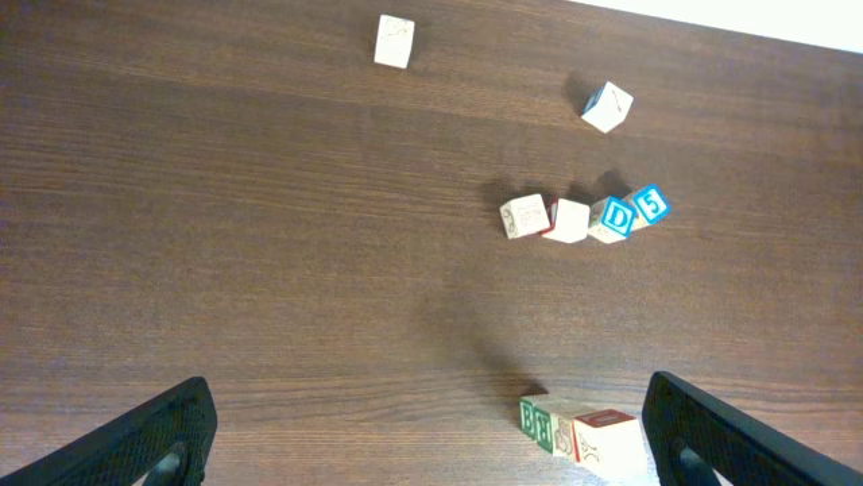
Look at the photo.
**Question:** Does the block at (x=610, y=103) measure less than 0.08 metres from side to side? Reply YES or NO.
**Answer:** YES

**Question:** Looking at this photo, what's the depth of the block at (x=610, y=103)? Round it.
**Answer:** 0.42 metres

